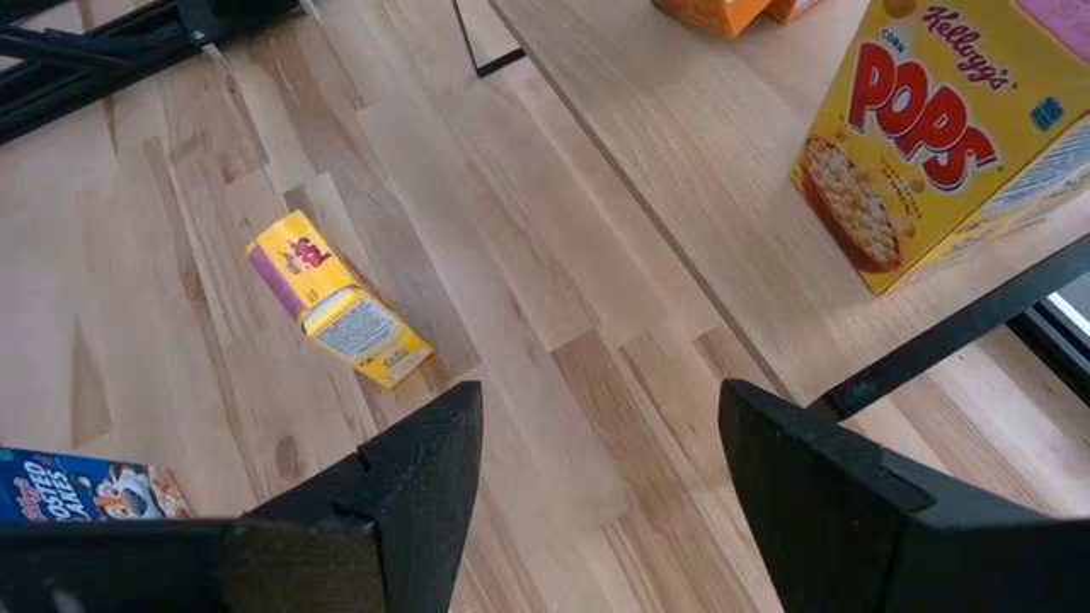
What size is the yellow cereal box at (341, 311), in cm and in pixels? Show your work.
True size ≈ 13.4 cm
Opposite edges: (264, 231), (403, 376)
Apparent size = √((403 - 264)² + (376 - 231)²) = 201 px
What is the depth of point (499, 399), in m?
0.391
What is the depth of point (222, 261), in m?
0.465
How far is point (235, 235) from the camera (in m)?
0.473
